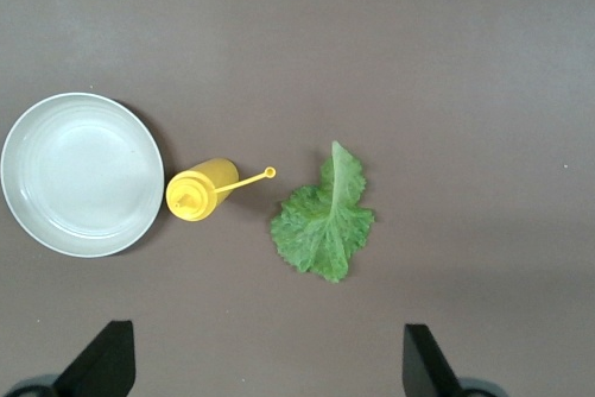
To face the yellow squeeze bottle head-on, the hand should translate 8.3 centimeters left and 1.1 centimeters up.
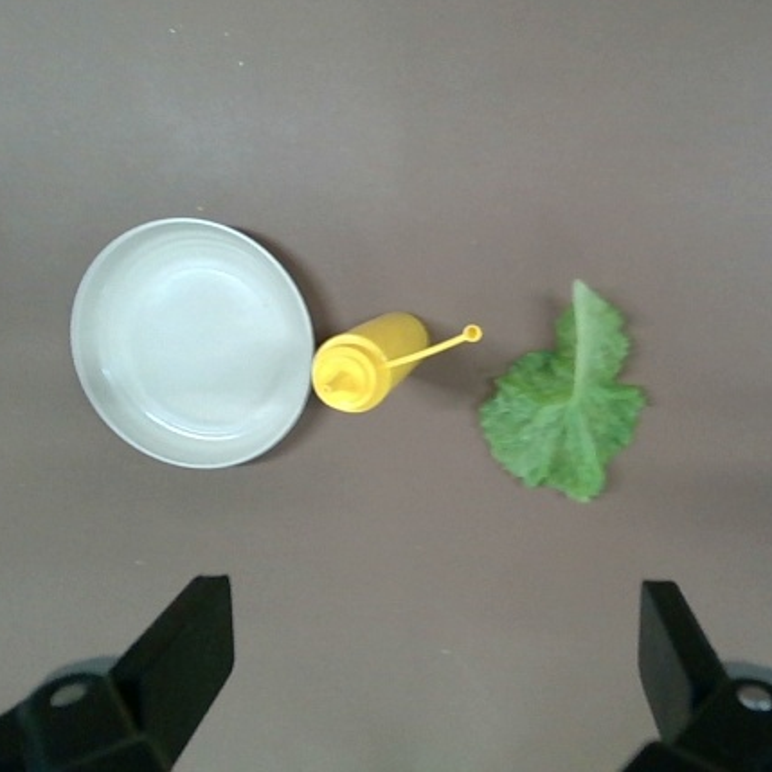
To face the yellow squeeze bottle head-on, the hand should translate 6.1 centimeters left and 1.9 centimeters up.
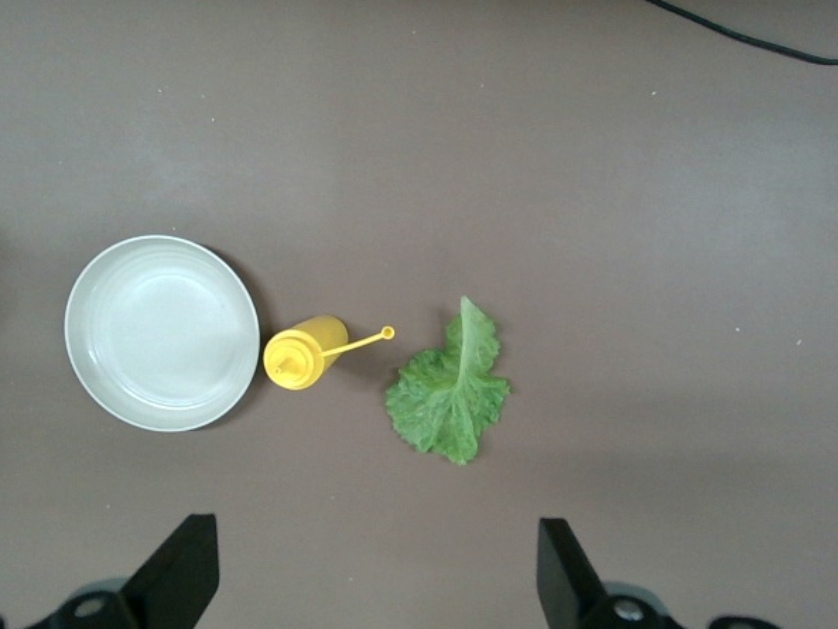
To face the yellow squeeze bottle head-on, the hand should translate 7.6 centimeters left and 1.4 centimeters up.
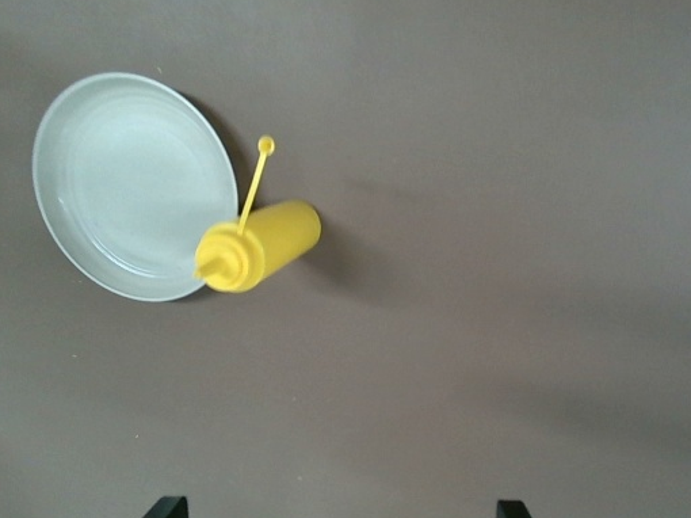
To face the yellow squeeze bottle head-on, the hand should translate 7.9 centimeters left and 8.2 centimeters up.
